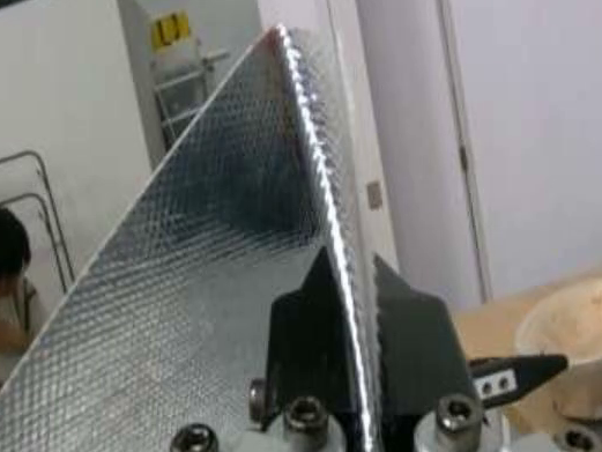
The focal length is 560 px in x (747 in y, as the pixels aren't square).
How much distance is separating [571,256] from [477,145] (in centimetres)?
29.3

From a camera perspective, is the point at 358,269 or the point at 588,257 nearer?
the point at 358,269

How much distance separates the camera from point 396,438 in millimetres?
95

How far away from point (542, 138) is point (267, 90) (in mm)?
1178

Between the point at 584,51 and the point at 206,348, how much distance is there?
123.4 centimetres

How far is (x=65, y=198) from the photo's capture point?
3056 millimetres

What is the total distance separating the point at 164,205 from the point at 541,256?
1223 mm

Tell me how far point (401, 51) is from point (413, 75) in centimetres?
4.5

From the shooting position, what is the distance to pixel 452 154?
1.215 m

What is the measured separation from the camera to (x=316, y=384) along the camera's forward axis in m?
0.102

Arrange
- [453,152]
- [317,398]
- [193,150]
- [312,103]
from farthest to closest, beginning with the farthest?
1. [453,152]
2. [193,150]
3. [312,103]
4. [317,398]

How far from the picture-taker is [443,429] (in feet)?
0.294

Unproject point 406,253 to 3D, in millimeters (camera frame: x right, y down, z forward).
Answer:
(233, 48, 1245)

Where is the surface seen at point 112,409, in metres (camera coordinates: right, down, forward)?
(-0.052, 0.038, 0.153)

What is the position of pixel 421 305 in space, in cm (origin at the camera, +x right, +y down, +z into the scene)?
(2.6, 1.3, 12.0)

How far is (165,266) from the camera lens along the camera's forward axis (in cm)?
15.6

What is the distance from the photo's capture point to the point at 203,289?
159 mm

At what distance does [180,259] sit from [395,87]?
3.548ft

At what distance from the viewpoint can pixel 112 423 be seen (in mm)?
152

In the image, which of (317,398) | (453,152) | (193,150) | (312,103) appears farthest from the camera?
(453,152)

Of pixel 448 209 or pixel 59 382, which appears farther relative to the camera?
pixel 448 209

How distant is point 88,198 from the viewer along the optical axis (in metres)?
3.072
